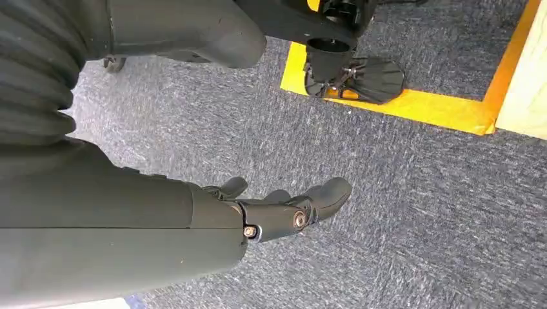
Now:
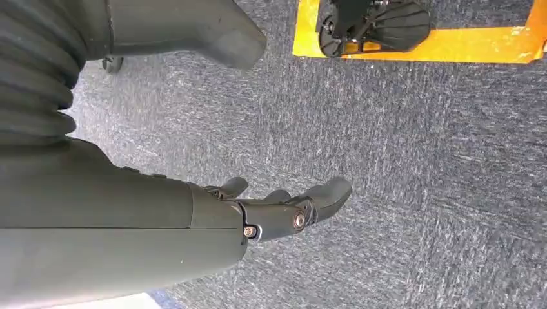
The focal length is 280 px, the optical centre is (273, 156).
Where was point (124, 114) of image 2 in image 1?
[119, 114]
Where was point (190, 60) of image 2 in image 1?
[187, 75]
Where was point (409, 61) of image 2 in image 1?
[382, 113]
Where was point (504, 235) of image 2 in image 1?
[447, 288]
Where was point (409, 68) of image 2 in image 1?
[382, 120]
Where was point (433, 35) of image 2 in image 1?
[405, 93]
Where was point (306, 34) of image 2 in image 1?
[294, 72]
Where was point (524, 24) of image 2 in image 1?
[481, 99]
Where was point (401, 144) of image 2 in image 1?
[367, 189]
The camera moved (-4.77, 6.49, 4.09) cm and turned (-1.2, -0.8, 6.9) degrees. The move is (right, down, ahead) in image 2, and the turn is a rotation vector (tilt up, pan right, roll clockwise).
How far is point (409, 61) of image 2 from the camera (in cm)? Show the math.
In image 1: (382, 113)
Lens distortion: small
Without the rotation = (382, 113) rotated by (1.2, 0.8, -6.9) degrees = (381, 94)
Disparity in y = 94 - 61 = 33 px
Pixels from centre = 94 - 156 = -62 px
Depth = (focal length * move down - pixels from centre * move ahead) / disparity = (280 * 6.49 - (-62) * 4.09) / 33 = (1817.2 - (-253.58)) / 33 = 2070.78 / 33 = 62.8 cm
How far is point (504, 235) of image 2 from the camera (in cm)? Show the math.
In image 1: (447, 288)
Lens distortion: small
Without the rotation = (447, 288) rotated by (1.2, 0.8, -6.9) degrees = (465, 260)
Disparity in x = 465 - 504 = -39 px
Pixels from centre = 465 - 273 = 192 px
Depth = (focal length * move right - pixels from centre * move ahead) / disparity = (280 * (-4.77) - 192 * 4.09) / (-39) = (-1335.6 - 785.28) / (-39) = -2120.88 / (-39) = 54.4 cm
